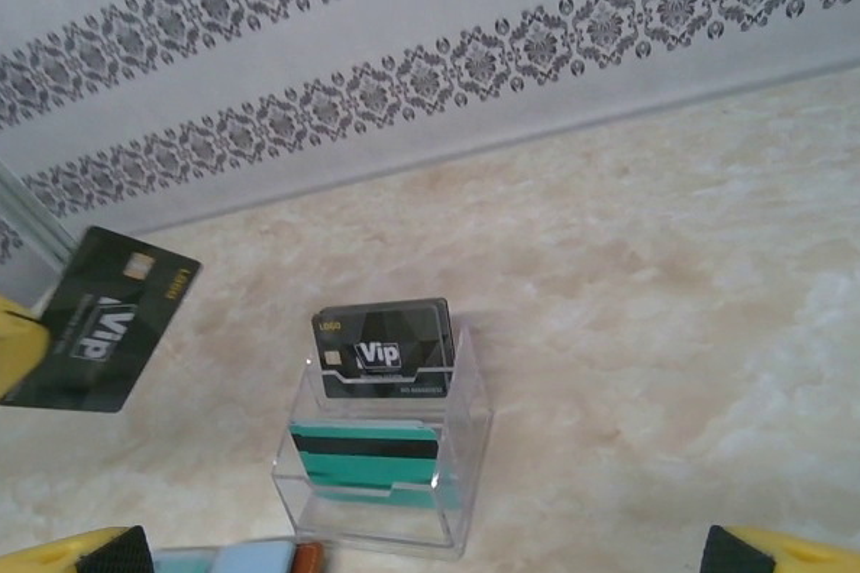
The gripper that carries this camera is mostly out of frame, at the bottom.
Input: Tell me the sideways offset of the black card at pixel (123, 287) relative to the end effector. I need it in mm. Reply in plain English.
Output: The side offset from the fingertips to the black card at pixel (123, 287) works out to 124 millimeters to the left.
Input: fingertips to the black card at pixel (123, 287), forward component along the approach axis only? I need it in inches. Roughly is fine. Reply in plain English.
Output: Along the gripper's pointing direction, the black card at pixel (123, 287) lies ahead of the fingertips by 6 inches.
